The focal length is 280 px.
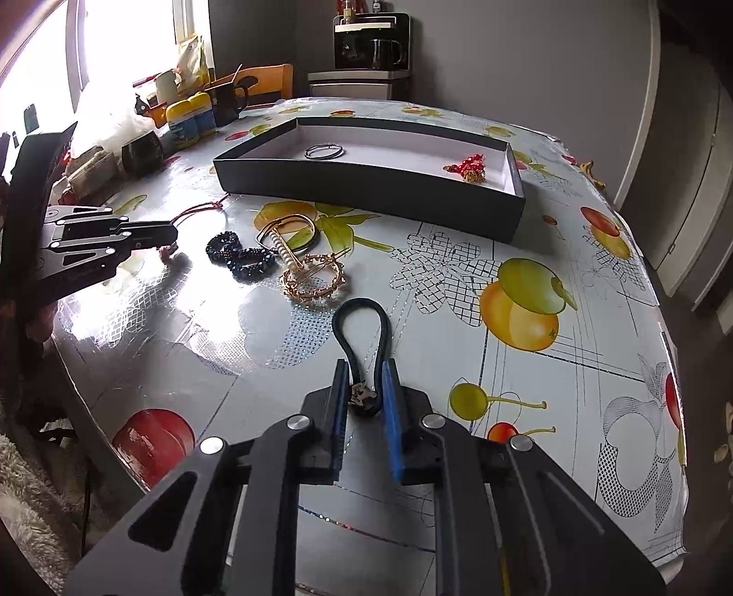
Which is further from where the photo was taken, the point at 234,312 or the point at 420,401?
the point at 234,312

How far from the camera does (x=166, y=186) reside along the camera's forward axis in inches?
12.30

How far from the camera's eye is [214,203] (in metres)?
0.25

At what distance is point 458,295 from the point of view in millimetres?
163

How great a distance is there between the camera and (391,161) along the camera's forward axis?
293 mm

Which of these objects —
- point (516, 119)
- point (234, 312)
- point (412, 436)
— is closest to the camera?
point (412, 436)

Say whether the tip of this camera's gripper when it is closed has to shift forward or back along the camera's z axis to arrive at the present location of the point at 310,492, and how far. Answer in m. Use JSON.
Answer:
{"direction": "back", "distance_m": 0.035}

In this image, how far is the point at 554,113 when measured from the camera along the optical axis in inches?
36.24

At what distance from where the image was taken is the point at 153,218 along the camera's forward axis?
0.25m

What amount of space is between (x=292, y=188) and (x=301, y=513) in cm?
24.1

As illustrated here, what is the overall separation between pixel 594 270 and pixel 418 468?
22.8cm

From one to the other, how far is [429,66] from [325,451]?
1.58 meters

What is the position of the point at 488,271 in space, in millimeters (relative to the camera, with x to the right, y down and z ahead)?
(85, -20, 177)

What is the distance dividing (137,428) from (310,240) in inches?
6.65

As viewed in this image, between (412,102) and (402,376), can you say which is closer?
(402,376)

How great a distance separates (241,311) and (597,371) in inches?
8.64

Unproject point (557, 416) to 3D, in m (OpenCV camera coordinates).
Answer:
(0.098, 0.058, 0.108)

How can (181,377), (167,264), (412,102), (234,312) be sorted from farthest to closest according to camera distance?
(412,102) > (167,264) > (234,312) > (181,377)

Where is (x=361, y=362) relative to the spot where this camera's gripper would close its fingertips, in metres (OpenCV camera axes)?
(-0.002, -0.006, 0.007)

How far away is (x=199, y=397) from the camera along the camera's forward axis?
0.395 ft

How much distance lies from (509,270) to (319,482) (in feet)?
0.58

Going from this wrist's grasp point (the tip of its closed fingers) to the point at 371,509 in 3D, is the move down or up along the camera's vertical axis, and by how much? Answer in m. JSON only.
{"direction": "down", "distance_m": 0.046}

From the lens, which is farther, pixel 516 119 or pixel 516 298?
pixel 516 119

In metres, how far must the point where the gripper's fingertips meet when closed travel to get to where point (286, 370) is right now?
0.04

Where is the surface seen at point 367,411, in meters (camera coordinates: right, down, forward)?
(0.002, 0.049, 0.117)

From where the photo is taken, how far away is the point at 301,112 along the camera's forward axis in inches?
21.64

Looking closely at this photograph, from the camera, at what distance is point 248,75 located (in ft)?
2.28
